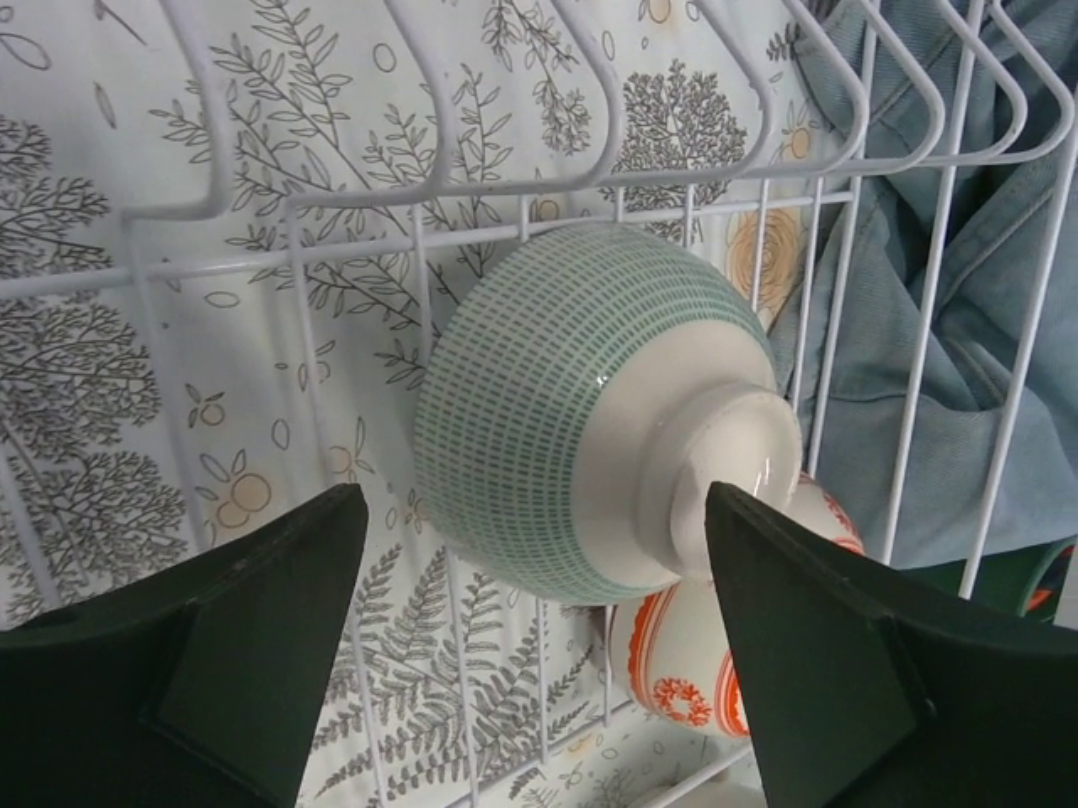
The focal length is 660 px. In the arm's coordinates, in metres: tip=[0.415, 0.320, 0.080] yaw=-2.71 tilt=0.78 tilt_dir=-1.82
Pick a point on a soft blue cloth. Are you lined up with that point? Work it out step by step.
Soft blue cloth: at (1001, 202)
Spot straight below the gripper: (533, 496)
Offset right in the picture ≈ 0.192 m
Offset up in the picture ≈ 0.066 m
Picture right, in the arm's axes = (cos(yaw), sin(yaw)) = (cos(-2.71), sin(-2.71)) = (-0.908, -0.418)
Picture up, in the arm's axes = (-sin(yaw), cos(yaw)) = (0.418, -0.908)
Move = offset right × picture right + offset up × picture up = 0.192 × (-0.908, -0.418) + 0.066 × (0.418, -0.908) = (-0.147, -0.140) m
Target = tip + move = (0.415, 0.320) + (-0.147, -0.140) = (0.268, 0.180) m
Length of the move = √((-0.147)² + (-0.140)²) = 0.203 m
Lined up (within 0.02 m)? 0.203 ≥ 0.02, so no
